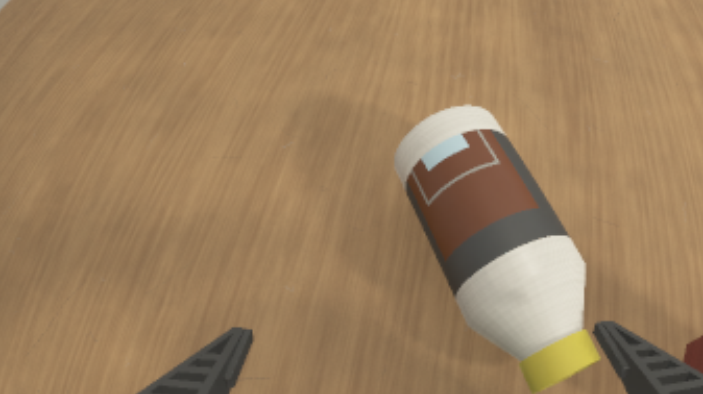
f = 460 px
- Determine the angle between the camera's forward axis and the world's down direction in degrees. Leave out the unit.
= 34
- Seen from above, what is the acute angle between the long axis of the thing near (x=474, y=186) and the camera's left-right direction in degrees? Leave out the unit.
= 72
